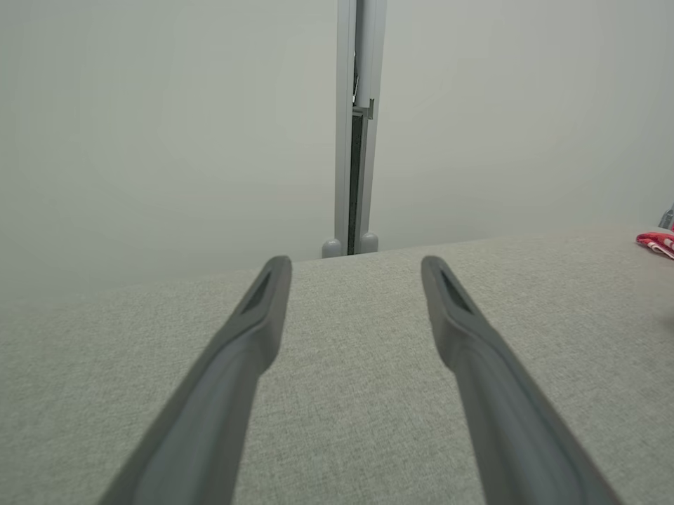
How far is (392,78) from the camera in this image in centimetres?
63.0

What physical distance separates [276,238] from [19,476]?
0.560 metres

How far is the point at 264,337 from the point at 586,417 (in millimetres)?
208

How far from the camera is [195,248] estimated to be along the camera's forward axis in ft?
2.197

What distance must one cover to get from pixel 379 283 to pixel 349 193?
0.432 meters

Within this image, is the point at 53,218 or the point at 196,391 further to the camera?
the point at 53,218

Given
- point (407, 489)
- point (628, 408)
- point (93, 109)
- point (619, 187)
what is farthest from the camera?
point (619, 187)

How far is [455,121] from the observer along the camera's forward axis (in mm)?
696

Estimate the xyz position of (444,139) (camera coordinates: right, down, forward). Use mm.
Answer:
(226, -240, 708)

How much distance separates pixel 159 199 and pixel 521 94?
2.471 ft

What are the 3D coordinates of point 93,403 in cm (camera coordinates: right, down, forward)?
(-14.4, 9.0, 20.4)

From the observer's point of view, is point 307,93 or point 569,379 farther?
point 307,93

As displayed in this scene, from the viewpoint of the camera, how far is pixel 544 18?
645 mm

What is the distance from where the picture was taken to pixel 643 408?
18.3 centimetres

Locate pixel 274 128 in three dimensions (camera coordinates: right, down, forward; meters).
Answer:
(-0.109, -0.217, 0.614)

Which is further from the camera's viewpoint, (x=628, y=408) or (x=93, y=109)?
(x=93, y=109)

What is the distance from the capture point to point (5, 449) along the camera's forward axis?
0.580ft

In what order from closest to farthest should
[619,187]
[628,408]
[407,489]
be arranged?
[407,489] → [628,408] → [619,187]

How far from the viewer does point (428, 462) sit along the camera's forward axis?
0.164 m

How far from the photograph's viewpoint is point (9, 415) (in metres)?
0.196

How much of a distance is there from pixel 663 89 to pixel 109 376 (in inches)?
49.04

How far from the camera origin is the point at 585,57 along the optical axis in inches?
27.65

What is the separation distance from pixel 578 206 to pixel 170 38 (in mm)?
1004
